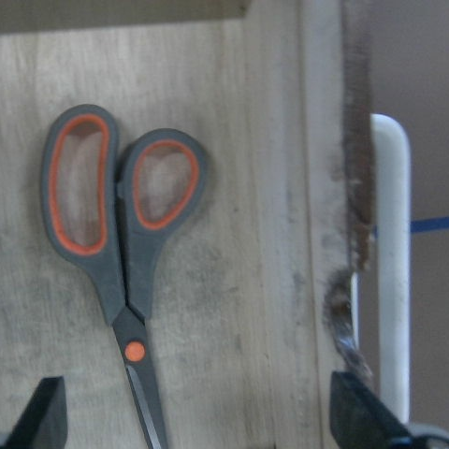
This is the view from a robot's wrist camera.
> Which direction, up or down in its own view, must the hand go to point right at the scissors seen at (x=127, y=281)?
Go up.
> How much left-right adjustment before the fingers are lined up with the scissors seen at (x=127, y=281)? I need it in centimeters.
Roughly 3.0 cm left for the scissors seen at (x=127, y=281).
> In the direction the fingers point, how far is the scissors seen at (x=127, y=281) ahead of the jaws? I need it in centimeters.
6.0 cm ahead.
